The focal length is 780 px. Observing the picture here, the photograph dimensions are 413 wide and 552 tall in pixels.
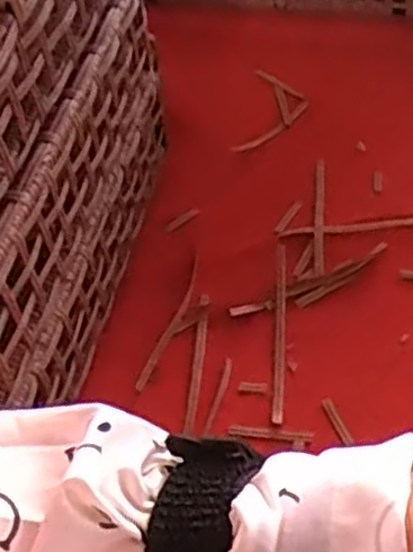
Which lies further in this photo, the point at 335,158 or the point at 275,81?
the point at 275,81

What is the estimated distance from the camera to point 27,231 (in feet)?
2.349

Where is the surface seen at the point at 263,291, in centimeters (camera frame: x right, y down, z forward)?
(7.4, 1.9, 99.0)

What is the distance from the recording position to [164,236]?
1.072 meters

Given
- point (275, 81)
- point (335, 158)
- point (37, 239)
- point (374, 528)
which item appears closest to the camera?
point (374, 528)

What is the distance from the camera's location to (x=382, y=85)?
4.091ft

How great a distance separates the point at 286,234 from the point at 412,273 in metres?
0.177

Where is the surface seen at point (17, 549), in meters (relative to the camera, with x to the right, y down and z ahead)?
(-0.042, 0.062, 0.181)

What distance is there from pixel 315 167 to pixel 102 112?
39.2 cm

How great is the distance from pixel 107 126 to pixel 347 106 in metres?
0.489

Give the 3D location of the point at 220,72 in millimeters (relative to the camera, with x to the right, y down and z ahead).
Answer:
(25, -348, 1333)

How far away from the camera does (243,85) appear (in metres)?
1.300

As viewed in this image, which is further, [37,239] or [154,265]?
[154,265]

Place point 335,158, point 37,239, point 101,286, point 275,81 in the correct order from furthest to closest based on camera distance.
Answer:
point 275,81, point 335,158, point 101,286, point 37,239

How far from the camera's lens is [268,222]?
3.555 ft

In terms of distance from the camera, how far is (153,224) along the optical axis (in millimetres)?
1077

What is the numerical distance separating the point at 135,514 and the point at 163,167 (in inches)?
38.34

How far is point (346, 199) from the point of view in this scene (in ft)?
3.569

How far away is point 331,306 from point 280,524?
837 millimetres

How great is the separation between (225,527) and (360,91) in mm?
1160

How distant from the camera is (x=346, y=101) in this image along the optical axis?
48.50 inches

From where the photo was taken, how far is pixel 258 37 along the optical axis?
4.456 feet

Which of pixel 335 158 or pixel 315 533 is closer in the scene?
pixel 315 533
